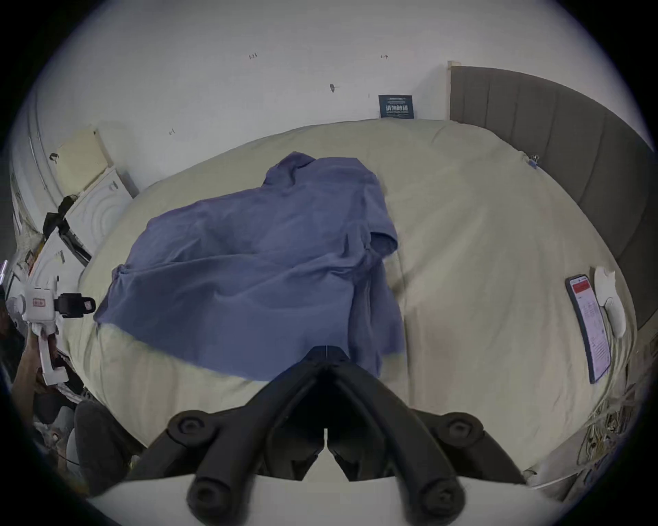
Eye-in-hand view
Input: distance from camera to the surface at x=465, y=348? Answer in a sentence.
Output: The surface at x=465, y=348 sits about 14 centimeters away.
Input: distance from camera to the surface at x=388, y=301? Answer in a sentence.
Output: The surface at x=388, y=301 sits about 17 centimeters away.
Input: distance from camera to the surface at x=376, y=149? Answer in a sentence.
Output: The surface at x=376, y=149 sits about 41 centimeters away.
